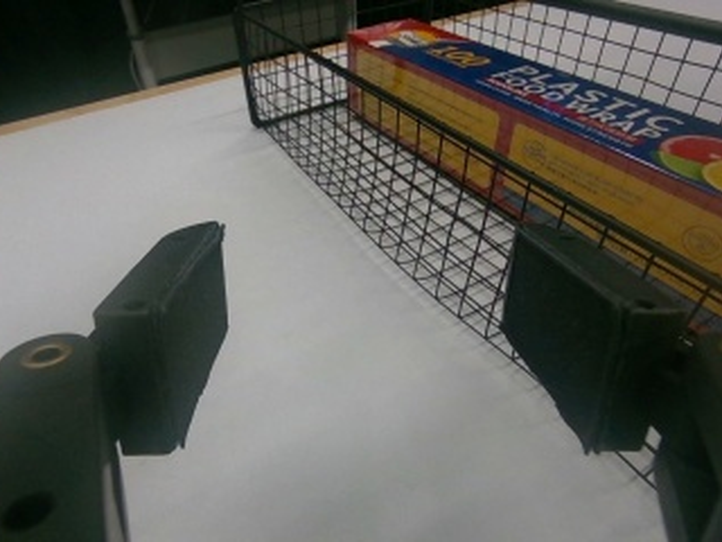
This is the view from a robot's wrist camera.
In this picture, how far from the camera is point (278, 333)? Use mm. ~198 mm.
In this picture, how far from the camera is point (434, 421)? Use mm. ~167 mm.
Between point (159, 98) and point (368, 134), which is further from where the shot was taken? Point (159, 98).
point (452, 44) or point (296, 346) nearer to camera Point (296, 346).
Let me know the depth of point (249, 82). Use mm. ~321 mm.
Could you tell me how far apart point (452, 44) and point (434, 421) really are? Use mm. ~222 mm.
